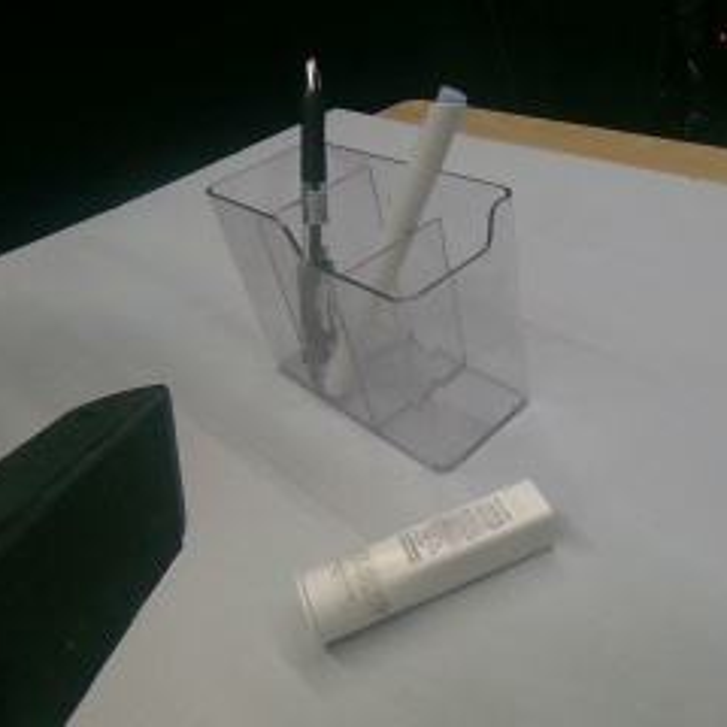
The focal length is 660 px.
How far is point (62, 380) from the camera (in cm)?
36.8
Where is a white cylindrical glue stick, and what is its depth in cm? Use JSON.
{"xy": [361, 586], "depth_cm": 21.1}
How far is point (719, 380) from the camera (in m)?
0.290
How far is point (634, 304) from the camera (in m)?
0.342
